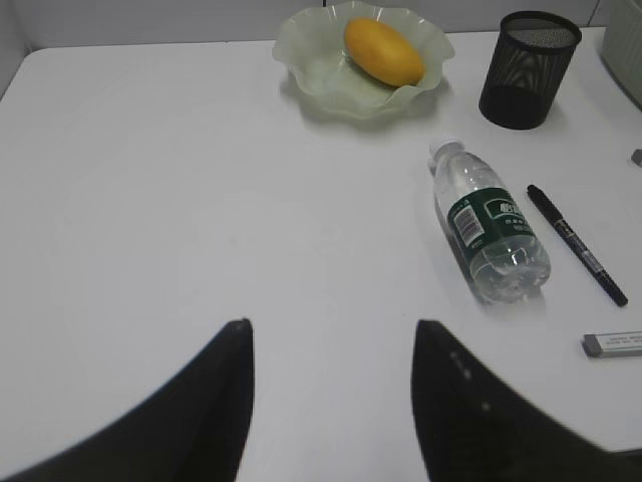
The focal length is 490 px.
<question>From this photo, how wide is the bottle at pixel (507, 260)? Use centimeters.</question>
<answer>5.5 cm</answer>
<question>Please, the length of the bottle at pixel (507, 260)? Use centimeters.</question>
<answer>16.3 cm</answer>
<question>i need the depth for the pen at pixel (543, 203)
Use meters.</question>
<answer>0.479 m</answer>
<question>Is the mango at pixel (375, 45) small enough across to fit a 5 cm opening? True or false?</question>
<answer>false</answer>
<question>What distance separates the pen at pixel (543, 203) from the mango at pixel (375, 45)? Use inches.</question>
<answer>10.4 in</answer>
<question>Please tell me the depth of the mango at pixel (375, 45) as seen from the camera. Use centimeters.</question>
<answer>58.6 cm</answer>
